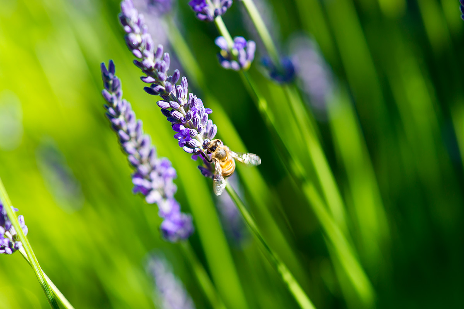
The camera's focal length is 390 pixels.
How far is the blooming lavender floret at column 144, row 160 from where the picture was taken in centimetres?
10.5 cm
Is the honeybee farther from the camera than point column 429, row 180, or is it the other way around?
point column 429, row 180
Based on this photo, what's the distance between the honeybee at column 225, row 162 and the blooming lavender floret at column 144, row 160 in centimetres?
3.0 cm
